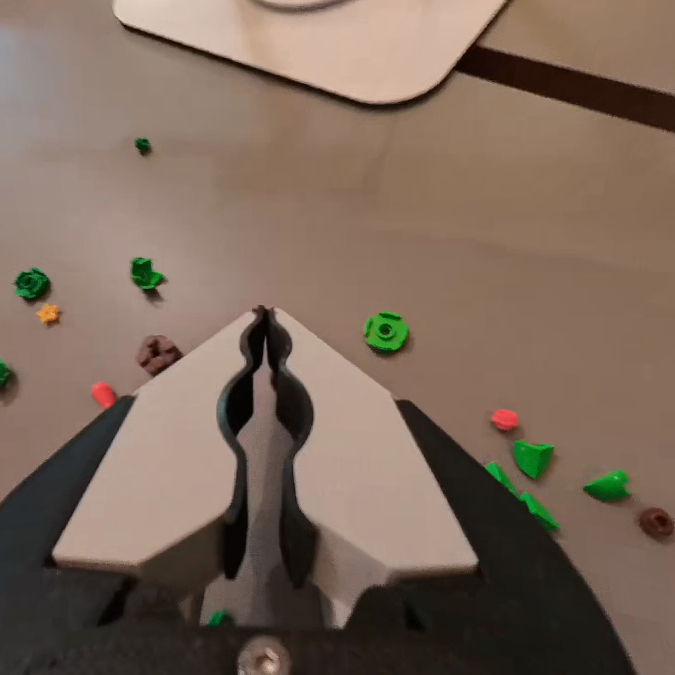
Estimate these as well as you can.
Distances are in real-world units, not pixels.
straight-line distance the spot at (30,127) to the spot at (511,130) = 10.2 inches.
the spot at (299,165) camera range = 8.6 inches.
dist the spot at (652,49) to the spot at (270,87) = 6.9 inches.
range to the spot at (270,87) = 9.6 inches.
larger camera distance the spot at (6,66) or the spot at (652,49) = The spot at (6,66).
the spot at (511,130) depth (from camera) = 8.6 inches.
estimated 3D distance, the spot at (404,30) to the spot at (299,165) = 3.8 inches.
